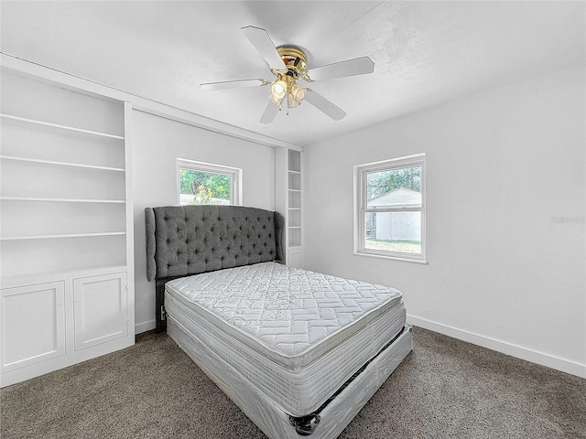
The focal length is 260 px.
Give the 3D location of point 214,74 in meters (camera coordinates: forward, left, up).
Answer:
(1.99, 0.61, 1.13)

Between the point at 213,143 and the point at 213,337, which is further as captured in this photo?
the point at 213,143

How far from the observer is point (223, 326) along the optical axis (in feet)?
5.46

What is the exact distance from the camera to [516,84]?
214 centimetres

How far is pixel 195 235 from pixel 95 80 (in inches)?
63.6

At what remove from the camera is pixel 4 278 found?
73.2 inches

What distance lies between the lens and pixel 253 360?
142cm

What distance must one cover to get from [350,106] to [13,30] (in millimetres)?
2496

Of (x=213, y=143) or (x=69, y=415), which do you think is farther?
(x=213, y=143)

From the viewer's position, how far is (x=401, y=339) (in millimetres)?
2021

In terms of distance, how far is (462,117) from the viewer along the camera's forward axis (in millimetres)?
2439

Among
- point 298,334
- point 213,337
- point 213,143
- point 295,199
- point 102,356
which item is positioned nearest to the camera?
point 298,334

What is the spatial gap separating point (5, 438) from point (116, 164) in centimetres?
205

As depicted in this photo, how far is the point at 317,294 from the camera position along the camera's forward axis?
206 centimetres

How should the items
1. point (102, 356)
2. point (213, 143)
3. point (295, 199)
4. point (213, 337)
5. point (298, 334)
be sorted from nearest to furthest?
point (298, 334) → point (213, 337) → point (102, 356) → point (213, 143) → point (295, 199)

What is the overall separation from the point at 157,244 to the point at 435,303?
2.91 meters

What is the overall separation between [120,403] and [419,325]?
273 cm

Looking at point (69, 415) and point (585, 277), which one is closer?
point (69, 415)

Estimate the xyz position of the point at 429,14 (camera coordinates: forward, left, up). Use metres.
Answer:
(1.41, -0.75, 1.13)

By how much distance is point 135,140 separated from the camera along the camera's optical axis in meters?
2.60

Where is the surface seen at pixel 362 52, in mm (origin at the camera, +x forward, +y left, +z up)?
(1729, -467, 1129)

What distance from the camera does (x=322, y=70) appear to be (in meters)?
1.55

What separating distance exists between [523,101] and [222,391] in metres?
3.22
